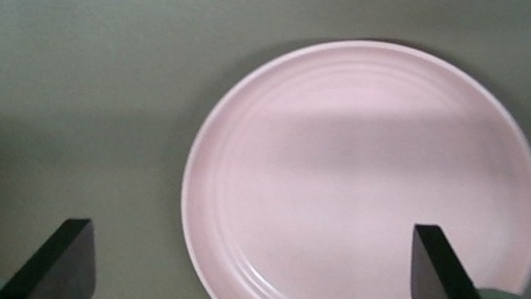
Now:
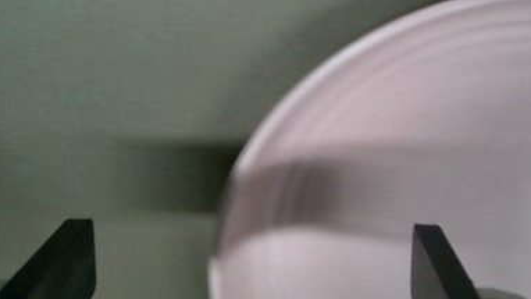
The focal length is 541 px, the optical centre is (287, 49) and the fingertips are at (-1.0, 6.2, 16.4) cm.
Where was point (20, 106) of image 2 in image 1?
[72, 112]
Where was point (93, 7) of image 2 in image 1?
[120, 55]
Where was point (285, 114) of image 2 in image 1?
[222, 109]
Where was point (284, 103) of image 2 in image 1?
[221, 103]
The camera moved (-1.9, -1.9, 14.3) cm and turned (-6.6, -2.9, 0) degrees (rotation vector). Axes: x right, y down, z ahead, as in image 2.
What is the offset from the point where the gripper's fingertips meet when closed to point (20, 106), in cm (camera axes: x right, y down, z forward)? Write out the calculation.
Same point in image 1: (72, 112)
Lens distortion: small
Corrected for the turn = (72, 112) rotated by (6.6, 2.9, 0) degrees = (104, 49)
Parallax in x = 104 - 20 = 84 px
Pixels from centre = 104 - 287 = -183 px
Depth = (focal length * move right - pixels from centre * move ahead) / parallax = (541 * (-1.9) - (-183) * 14.3) / 84 = (-1027.9 - (-2616.9)) / 84 = 1589 / 84 = 18.9 cm
Right of the camera = (x - centre x) * depth / focal length = (20 - 287) * 18.9 / 541 = -9.3 cm
Down from the camera = (y - centre y) * depth / focal length = (106 - 49) * 18.9 / 541 = 2.0 cm
From the fingertips = (right, down, depth) - fingertips = (-9.3, 2.0, 18.9) - (-1.0, 6.2, 16.4) = (-8.3, -4.2, 2.5) cm
Between the fingers? no
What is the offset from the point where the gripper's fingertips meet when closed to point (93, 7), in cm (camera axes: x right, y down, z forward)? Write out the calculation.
Same point in image 1: (120, 55)
Lens distortion: small
Corrected for the turn = (120, 55) rotated by (6.6, 2.9, 0) degrees = (149, -7)
Parallax in x = 149 - 93 = 56 px
Pixels from centre = 149 - 287 = -138 px
Depth = (focal length * move right - pixels from centre * move ahead) / parallax = (541 * (-1.9) - (-138) * 14.3) / 56 = (-1027.9 - (-1973.4)) / 56 = 945.5 / 56 = 16.9 cm
Right of the camera = (x - centre x) * depth / focal length = (93 - 287) * 16.9 / 541 = -6.1 cm
Down from the camera = (y - centre y) * depth / focal length = (7 - 49) * 16.9 / 541 = -1.3 cm
From the fingertips = (right, down, depth) - fingertips = (-6.1, -1.3, 16.9) - (-1.0, 6.2, 16.4) = (-5.1, -7.5, 0.5) cm
Between the fingers? no
